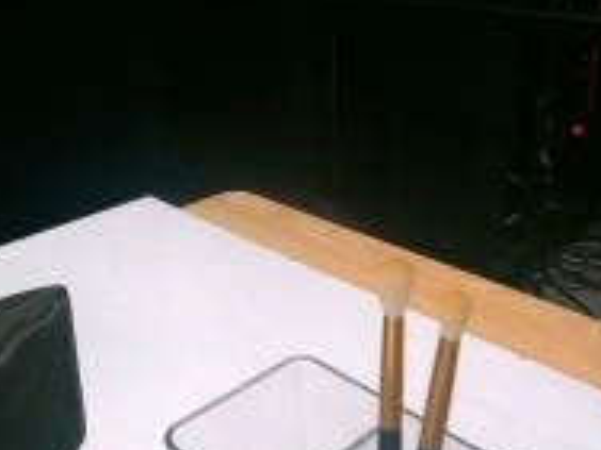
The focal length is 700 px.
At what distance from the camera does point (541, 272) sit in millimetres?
1827

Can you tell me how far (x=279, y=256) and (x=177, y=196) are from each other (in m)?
0.990

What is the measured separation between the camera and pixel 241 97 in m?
1.550

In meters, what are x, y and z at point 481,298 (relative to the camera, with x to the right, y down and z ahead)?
(0.135, 0.055, 0.509)

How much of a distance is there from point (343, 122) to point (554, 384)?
128.2 cm

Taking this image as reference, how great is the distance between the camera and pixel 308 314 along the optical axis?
1.534ft

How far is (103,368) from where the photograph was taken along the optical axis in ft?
1.389

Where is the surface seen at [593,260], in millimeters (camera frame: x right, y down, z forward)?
(834, 100, 1924)

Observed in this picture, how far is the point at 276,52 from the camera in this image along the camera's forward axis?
153.0 centimetres

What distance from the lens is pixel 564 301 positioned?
1734 millimetres

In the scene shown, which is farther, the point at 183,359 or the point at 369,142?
the point at 369,142

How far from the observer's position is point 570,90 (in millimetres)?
1966

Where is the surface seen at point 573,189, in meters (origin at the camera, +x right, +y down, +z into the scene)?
(0.813, -0.104, 2.023)

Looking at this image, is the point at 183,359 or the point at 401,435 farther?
the point at 183,359

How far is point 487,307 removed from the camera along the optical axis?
1.628 feet

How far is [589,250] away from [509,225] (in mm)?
353

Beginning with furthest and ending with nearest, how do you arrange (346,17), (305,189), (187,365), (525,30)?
(305,189) → (346,17) → (525,30) → (187,365)

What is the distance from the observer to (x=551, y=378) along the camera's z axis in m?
0.388

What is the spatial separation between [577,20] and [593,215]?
1191mm

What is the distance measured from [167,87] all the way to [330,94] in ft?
1.207

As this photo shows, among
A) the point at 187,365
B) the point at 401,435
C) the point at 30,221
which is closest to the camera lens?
the point at 401,435

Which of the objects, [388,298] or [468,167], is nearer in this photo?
[388,298]

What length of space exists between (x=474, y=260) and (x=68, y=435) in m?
1.701
